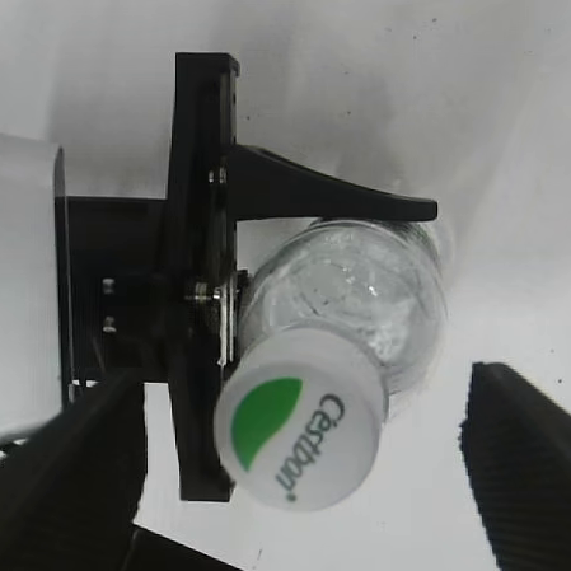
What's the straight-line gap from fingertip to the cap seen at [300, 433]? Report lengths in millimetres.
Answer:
About 10 mm
